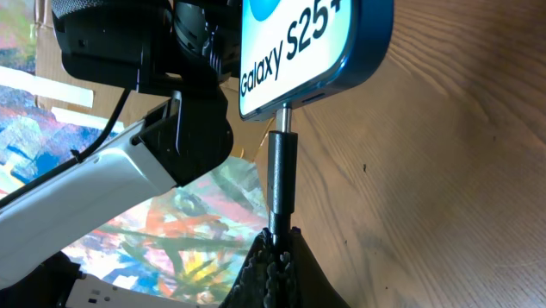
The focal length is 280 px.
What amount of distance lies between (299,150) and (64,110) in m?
0.632

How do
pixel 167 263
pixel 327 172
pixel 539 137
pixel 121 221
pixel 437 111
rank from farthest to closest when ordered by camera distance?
pixel 167 263, pixel 121 221, pixel 327 172, pixel 437 111, pixel 539 137

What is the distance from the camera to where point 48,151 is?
786 mm

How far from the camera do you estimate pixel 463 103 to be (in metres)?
0.319

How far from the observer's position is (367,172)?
43.4 centimetres

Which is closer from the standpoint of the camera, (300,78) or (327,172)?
(300,78)

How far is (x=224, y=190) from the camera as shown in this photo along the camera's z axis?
3.240 feet

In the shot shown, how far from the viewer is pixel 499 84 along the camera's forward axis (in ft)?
0.948

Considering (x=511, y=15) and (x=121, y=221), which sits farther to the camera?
(x=121, y=221)

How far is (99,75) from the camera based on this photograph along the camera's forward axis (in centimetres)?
19.5

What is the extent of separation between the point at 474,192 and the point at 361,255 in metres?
0.177

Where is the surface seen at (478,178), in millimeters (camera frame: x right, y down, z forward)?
(211, 25, 286)

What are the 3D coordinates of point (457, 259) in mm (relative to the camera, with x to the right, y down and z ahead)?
(189, 107, 285)

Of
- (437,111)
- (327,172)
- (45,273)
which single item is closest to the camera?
(45,273)

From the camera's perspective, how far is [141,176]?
218 millimetres

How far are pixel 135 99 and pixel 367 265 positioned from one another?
0.667 metres

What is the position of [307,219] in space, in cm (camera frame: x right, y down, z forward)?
(6.7, 12.8, 55.0)

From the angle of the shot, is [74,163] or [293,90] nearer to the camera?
[293,90]

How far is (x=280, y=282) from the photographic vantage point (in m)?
0.066

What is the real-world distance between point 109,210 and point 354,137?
1.251ft

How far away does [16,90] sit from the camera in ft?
2.247

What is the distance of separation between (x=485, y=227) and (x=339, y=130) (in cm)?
29.0

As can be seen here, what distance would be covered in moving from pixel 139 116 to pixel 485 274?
77.5 cm
